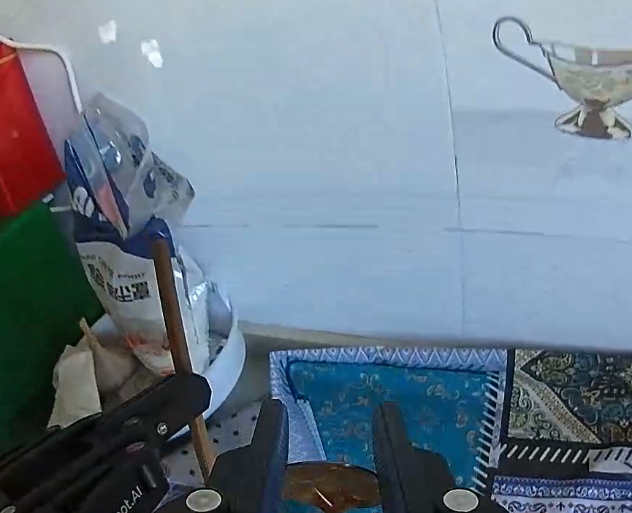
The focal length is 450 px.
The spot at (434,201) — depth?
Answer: 13.0 inches
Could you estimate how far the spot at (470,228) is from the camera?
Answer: 13.0 inches
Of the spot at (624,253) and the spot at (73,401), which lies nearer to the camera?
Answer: the spot at (624,253)
